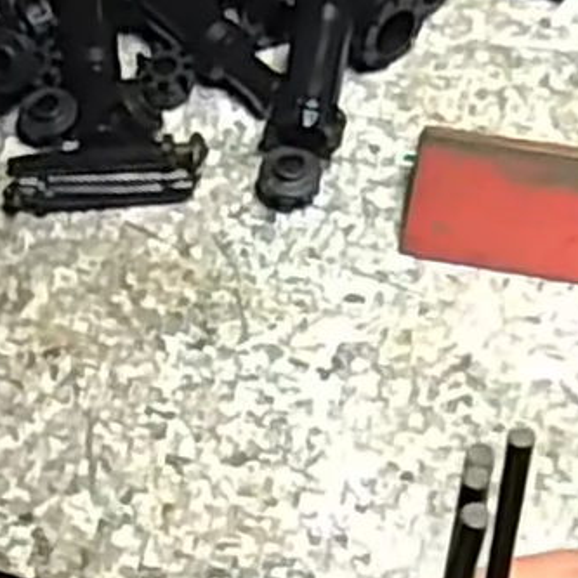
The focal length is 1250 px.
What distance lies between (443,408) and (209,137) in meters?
0.120

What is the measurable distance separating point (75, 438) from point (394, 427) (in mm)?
89

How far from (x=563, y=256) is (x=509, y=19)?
0.335ft

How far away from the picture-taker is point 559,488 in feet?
1.111

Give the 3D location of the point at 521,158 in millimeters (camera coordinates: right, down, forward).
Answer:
(66, -36, 371)

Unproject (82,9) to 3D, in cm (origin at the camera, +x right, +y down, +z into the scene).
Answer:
(-6.8, -9.2, 41.8)

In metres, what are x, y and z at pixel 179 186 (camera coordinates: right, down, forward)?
(-0.034, -0.032, 0.392)

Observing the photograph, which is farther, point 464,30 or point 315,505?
point 464,30

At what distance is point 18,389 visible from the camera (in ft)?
1.157

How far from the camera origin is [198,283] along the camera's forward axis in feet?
1.228

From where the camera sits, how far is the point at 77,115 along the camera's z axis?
0.400 m

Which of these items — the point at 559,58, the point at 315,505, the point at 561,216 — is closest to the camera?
the point at 315,505

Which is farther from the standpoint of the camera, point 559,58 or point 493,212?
point 559,58

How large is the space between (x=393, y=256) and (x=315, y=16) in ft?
0.265

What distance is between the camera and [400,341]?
0.364 m

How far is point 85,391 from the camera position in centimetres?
35.2

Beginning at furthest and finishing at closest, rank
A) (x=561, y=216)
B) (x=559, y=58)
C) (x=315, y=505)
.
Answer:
1. (x=559, y=58)
2. (x=561, y=216)
3. (x=315, y=505)

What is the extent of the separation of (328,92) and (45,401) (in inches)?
5.04

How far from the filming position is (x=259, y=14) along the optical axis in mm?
419

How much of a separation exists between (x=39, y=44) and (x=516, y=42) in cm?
15.7

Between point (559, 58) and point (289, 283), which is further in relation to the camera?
point (559, 58)

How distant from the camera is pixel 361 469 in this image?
1.115ft

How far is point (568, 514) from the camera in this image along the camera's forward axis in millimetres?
334
